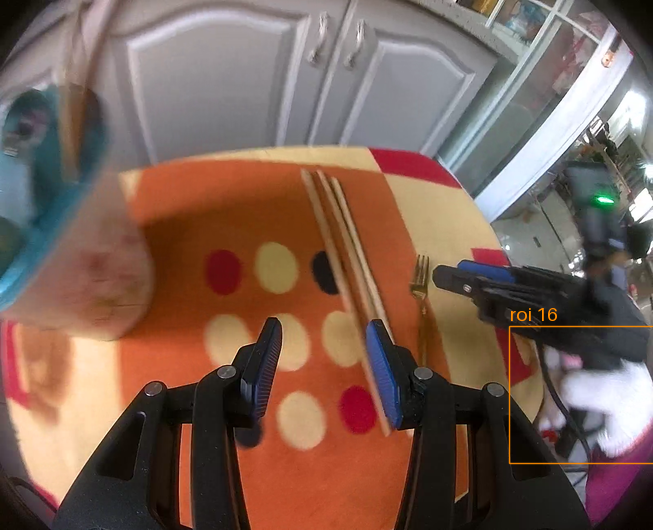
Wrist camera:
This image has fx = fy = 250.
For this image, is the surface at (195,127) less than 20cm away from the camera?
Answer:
No.
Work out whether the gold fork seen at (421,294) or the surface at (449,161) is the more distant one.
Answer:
The surface at (449,161).
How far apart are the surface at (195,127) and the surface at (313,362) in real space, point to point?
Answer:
47.0cm.
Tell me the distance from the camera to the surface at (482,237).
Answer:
26.6cm.
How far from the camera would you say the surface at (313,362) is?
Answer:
16.2cm.
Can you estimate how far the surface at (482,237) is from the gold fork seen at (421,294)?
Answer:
13.9cm.
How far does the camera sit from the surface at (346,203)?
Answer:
23.0cm.
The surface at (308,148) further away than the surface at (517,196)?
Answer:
No.
